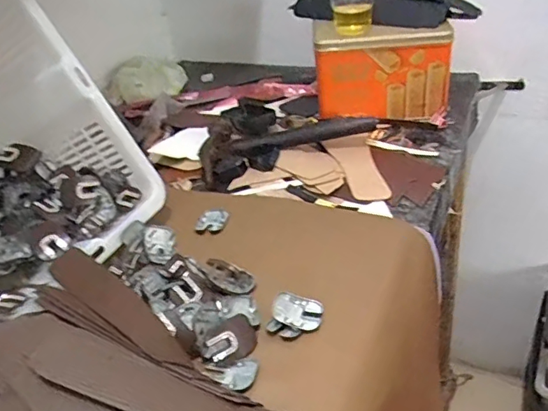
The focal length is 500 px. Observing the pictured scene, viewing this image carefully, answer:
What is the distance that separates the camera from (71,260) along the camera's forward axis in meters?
0.446

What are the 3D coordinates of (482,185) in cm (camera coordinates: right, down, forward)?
(42.2, -4.0, 97.8)

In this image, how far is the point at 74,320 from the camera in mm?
359

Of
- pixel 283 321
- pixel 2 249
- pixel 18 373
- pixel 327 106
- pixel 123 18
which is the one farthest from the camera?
pixel 123 18

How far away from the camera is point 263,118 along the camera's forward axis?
688 millimetres

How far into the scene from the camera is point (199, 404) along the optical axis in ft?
1.028

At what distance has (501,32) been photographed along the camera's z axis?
0.864m

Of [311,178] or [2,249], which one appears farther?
[311,178]

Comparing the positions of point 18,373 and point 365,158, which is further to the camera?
point 365,158

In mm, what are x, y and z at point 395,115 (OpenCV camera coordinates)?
(176, -130, 712)

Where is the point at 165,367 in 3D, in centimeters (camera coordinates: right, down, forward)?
(-7.0, 10.5, 33.2)

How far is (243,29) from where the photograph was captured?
1.024m

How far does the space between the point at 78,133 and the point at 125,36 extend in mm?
619

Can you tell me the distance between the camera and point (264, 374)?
14.10 inches

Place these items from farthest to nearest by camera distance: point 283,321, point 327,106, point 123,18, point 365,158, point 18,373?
1. point 123,18
2. point 327,106
3. point 365,158
4. point 283,321
5. point 18,373

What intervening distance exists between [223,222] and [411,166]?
9.88 inches

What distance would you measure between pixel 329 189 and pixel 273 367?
263mm

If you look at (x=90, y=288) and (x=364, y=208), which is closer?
(x=90, y=288)

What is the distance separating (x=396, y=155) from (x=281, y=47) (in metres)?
0.481

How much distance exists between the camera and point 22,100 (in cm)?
52.8

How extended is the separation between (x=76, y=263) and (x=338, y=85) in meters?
0.418

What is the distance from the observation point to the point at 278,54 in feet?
3.370

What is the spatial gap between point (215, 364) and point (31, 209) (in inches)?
10.76
